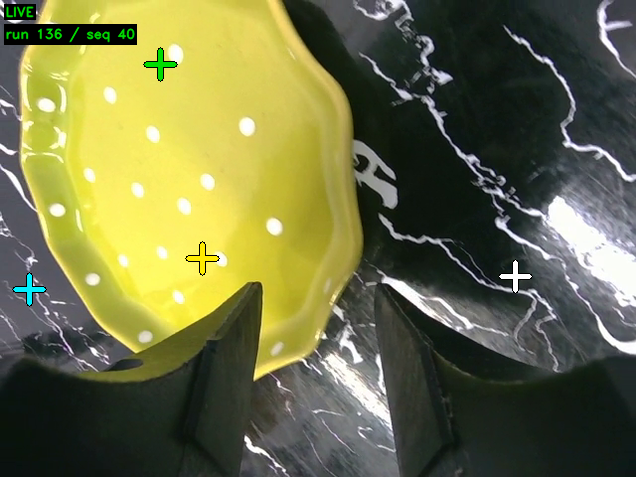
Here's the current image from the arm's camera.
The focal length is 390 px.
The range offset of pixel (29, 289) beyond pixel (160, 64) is 0.121 metres.
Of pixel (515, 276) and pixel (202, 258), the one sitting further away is pixel (202, 258).
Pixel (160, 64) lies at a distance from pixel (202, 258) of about 0.091 metres.
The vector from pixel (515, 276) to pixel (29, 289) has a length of 0.331 metres.
